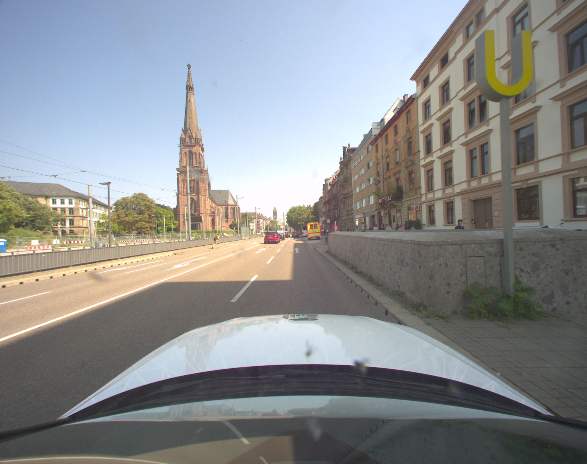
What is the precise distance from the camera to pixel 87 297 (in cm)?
562

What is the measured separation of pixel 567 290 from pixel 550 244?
2.63ft

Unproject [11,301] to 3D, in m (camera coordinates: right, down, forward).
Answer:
(-7.40, 1.81, 5.69)

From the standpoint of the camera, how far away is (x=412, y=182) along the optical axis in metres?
25.2

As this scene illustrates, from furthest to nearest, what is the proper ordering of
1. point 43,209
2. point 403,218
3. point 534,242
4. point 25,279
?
point 43,209, point 403,218, point 25,279, point 534,242

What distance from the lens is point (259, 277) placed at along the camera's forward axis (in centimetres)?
745

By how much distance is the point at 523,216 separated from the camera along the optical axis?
512 inches

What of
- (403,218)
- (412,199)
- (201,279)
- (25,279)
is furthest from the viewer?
(403,218)

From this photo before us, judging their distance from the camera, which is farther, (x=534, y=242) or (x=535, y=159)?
(x=535, y=159)

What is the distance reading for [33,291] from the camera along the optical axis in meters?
6.87

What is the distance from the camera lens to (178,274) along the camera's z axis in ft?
27.8

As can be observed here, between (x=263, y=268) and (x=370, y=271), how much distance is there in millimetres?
4599

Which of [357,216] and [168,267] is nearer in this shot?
[168,267]

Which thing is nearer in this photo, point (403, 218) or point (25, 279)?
point (25, 279)

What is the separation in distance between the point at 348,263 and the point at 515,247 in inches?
225

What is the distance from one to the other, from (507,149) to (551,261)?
2.00m

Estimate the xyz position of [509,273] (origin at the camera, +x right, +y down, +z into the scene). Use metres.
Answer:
(3.50, 0.69, 3.63)

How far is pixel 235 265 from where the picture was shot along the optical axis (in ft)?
33.9

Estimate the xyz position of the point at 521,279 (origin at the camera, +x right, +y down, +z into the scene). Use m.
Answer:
(3.76, 0.81, 3.70)

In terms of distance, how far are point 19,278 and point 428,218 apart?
90.9 ft

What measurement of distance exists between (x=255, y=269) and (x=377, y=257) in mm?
5178

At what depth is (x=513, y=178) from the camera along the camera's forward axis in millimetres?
13287

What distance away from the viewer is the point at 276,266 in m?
9.84
